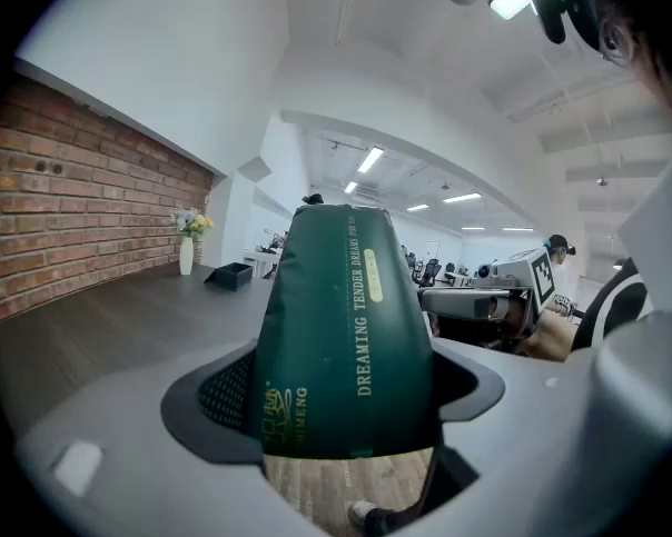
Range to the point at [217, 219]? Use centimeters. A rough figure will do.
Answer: ~111 cm
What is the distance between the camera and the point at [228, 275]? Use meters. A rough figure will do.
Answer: ~0.74 m
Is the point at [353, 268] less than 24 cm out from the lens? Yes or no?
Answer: yes
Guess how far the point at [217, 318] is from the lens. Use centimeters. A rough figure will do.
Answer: ~51 cm
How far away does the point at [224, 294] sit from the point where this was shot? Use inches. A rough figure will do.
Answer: ~27 in
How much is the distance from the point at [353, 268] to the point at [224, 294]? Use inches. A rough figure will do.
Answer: ~32 in
